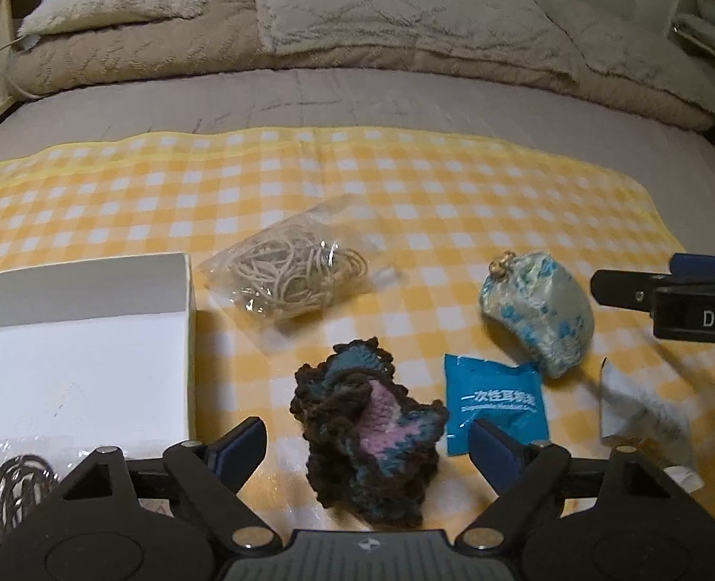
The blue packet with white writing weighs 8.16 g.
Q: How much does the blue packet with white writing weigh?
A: The blue packet weighs 8.16 g.
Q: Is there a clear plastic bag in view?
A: Yes, there is.
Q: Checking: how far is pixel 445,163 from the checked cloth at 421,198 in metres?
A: approximately 0.081m
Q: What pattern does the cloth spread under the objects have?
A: It has a yellow and white checked pattern.
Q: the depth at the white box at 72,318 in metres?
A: approximately 0.215m
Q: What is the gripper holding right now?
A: The gripper doesn't appear to be holding anything; its jaws are open.
